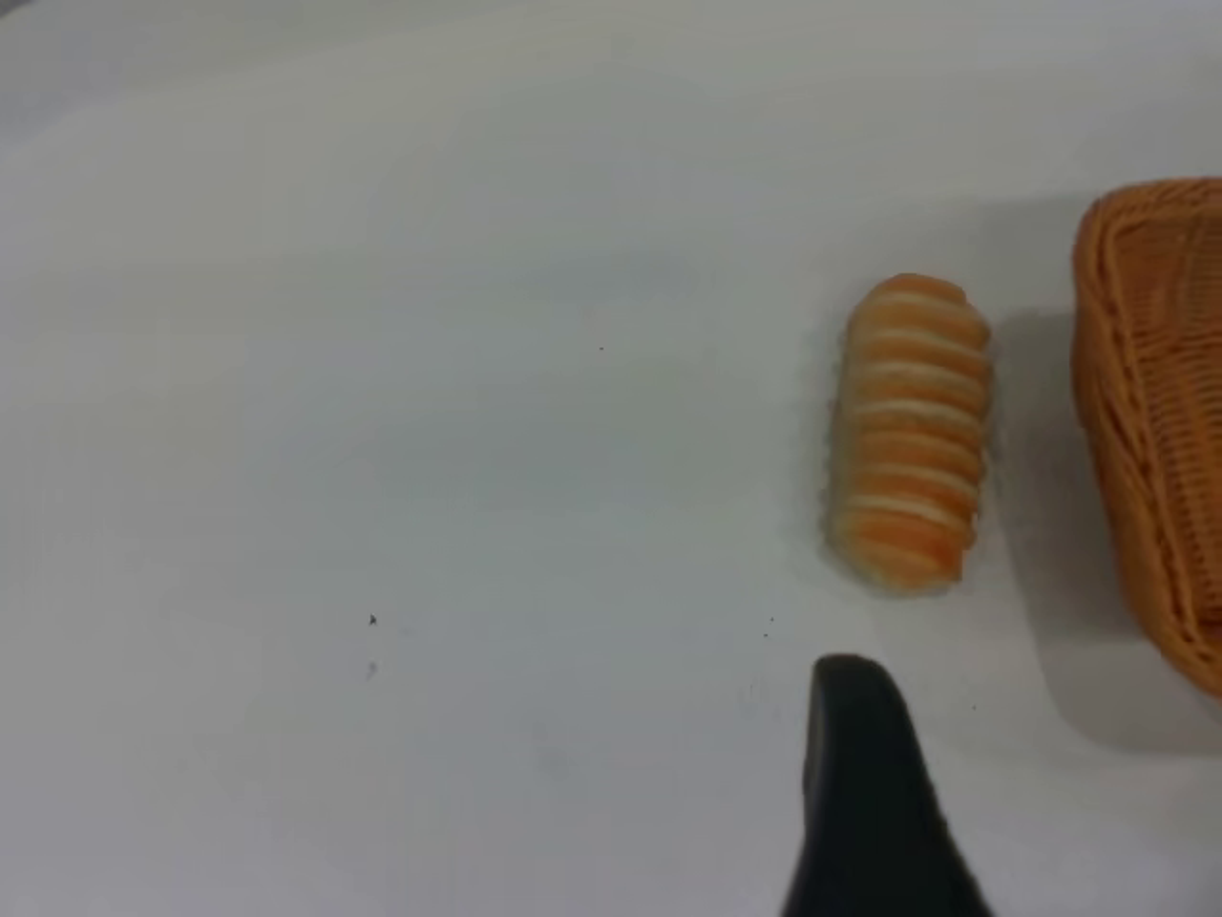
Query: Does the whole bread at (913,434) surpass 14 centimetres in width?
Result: no
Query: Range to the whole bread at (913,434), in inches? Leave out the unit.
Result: 19.3
